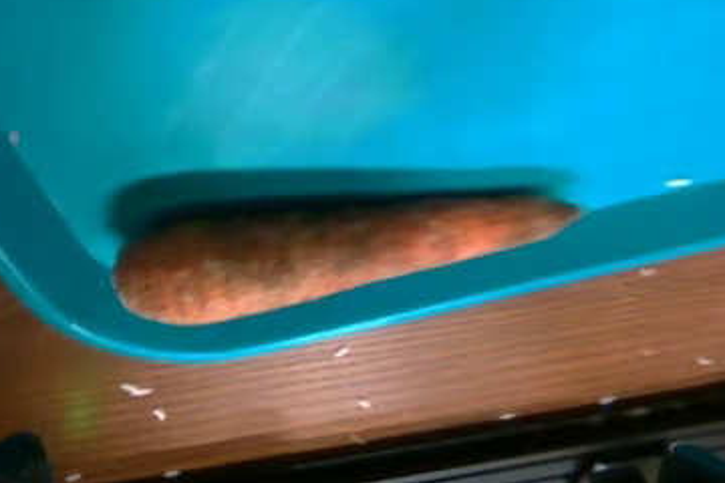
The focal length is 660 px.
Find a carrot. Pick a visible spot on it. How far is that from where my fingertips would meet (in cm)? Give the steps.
Where the fingertips would meet: at (349, 468), depth ≈ 9.5 cm
Carrot: at (230, 266), depth ≈ 16.1 cm
Forward = object depth − fingertip depth = 16.1 − 9.5 = 6.6 cm
Right of the fingertips ≈ -3.0 cm
Down from the fingertips ≈ -2.6 cm
Straight-line distance = √(forward² + right² + down²) = √(6.6² + (-3.0)² + (-2.6)²) = 7.7 cm
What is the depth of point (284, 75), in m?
0.149
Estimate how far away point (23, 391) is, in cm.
22.3
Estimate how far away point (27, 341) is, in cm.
20.4
